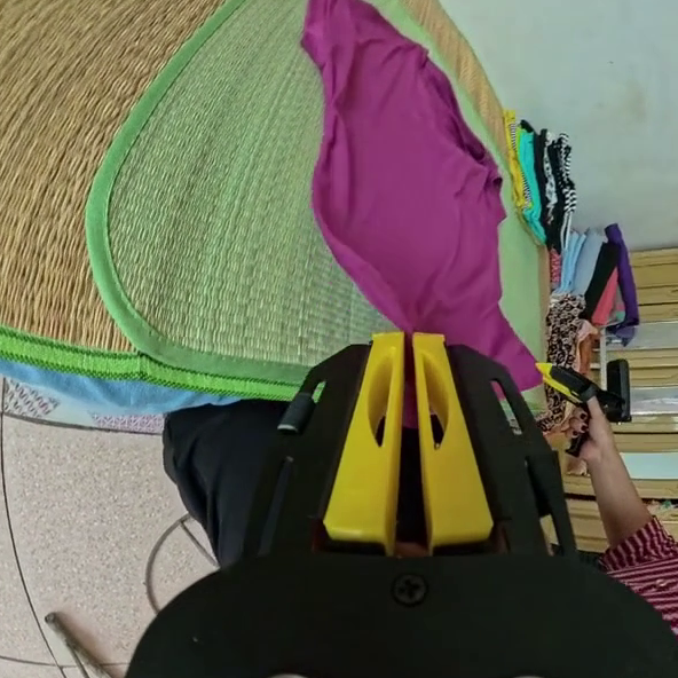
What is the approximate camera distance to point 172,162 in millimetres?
219

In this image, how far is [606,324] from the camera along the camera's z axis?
4.067ft

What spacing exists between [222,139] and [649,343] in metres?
2.10

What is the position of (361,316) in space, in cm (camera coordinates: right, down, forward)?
(2.4, -2.5, 35.5)

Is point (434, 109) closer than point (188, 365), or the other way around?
point (188, 365)

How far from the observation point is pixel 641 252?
1.33m

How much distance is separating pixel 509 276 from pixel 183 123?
0.81 meters

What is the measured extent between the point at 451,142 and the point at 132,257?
58.1 cm

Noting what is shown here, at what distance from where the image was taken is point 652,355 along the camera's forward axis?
4.028 feet

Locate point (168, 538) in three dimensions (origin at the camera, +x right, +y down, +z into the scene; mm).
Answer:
(-489, 521, 727)

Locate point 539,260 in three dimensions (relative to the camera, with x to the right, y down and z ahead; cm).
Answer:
(79.5, -32.8, 110.4)

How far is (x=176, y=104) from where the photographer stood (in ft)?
0.72

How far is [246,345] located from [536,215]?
975mm

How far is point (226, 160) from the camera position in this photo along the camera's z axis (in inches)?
9.90

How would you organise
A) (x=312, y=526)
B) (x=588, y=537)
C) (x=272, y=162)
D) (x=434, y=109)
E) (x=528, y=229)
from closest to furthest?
(x=312, y=526)
(x=272, y=162)
(x=434, y=109)
(x=528, y=229)
(x=588, y=537)

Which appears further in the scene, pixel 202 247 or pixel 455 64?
pixel 455 64

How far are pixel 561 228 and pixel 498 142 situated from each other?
0.35 meters

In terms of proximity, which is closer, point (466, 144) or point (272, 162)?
point (272, 162)

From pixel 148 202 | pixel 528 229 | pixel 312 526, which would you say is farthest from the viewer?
pixel 528 229

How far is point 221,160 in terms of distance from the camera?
249 millimetres

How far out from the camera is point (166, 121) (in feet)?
0.70

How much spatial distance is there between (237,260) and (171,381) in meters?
0.11

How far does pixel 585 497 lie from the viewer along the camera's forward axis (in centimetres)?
132.7
